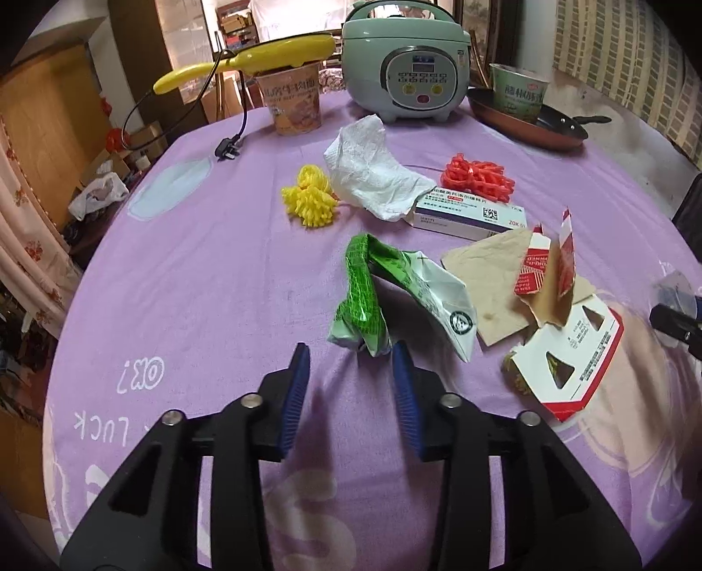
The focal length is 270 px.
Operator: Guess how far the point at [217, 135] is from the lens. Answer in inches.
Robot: 17.2 in
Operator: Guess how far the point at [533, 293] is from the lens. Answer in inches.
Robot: 5.2 in
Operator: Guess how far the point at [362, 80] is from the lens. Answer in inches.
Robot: 12.6 in
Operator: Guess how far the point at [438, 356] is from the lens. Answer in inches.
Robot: 6.0 in
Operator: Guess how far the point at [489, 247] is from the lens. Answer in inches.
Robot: 7.2 in
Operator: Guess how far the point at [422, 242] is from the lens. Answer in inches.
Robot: 8.2 in
